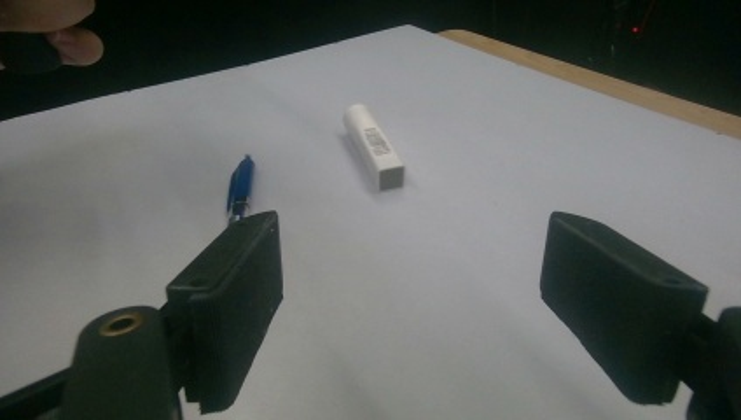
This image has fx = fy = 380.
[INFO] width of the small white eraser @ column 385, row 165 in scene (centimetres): 2.1
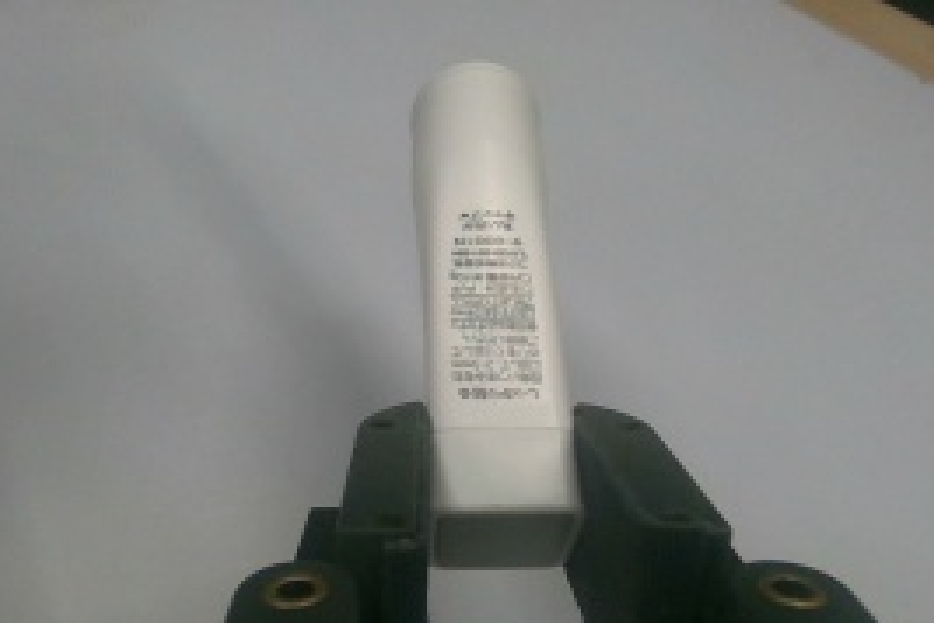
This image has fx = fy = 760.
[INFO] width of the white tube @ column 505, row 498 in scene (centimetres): 1.5
